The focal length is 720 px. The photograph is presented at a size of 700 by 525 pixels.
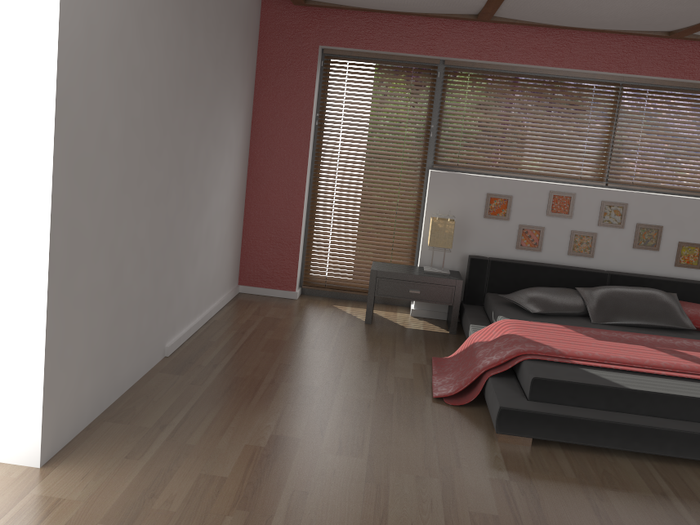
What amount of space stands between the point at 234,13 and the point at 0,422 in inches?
128

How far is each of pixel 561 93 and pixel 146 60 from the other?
366 centimetres

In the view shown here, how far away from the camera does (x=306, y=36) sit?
5788mm

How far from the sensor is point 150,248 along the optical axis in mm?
3821

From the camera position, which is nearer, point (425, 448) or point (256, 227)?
point (425, 448)

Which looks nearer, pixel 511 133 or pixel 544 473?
pixel 544 473

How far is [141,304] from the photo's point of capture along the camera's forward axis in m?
3.79

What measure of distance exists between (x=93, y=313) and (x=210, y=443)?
77 centimetres

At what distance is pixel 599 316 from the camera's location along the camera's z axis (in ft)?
16.5

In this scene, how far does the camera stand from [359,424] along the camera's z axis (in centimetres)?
362

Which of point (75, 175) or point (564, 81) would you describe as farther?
point (564, 81)

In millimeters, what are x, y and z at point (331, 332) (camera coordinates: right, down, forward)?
(-136, 505, 5224)

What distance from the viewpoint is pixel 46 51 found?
101 inches

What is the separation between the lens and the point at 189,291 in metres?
4.68

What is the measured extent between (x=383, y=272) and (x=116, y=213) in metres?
2.60

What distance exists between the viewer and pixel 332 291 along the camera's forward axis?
6329mm

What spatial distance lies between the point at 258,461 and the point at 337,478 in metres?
0.35

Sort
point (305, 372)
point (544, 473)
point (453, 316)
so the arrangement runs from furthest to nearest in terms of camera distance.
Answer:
point (453, 316)
point (305, 372)
point (544, 473)

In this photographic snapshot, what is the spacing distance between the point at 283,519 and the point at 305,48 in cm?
412

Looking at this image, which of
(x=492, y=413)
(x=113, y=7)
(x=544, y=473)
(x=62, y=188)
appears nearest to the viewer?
(x=62, y=188)

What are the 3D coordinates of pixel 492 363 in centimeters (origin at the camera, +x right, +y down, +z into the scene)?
(78, 56, 403)

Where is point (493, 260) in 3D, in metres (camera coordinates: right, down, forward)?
(1.12, -0.02, 5.69)

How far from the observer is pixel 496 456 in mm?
3422
